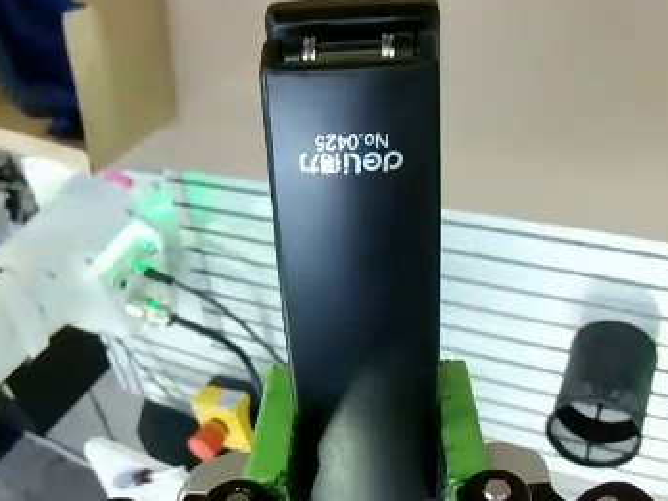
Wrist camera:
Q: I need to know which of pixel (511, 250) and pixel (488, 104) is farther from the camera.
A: Pixel (511, 250)
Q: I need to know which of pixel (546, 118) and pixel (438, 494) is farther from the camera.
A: Pixel (546, 118)
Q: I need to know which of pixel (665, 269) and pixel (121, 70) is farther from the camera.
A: Pixel (665, 269)
